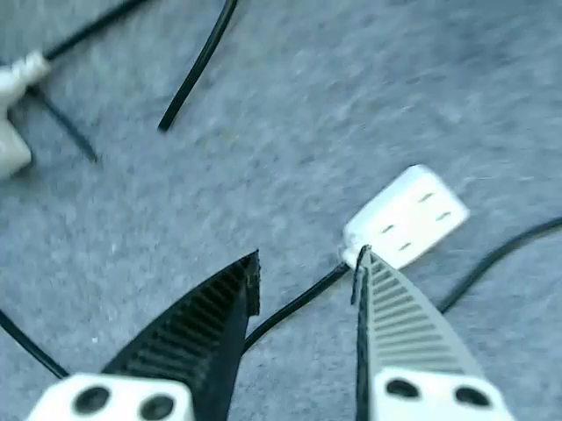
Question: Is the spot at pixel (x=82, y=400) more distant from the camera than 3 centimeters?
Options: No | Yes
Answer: Yes

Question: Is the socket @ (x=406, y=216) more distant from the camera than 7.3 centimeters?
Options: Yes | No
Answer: Yes

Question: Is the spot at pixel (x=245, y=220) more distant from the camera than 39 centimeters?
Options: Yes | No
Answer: No

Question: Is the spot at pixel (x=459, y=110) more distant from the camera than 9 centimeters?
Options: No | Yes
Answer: Yes

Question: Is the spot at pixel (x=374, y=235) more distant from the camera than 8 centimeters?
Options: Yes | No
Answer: Yes

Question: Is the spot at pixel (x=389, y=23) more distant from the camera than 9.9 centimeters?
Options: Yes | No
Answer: Yes

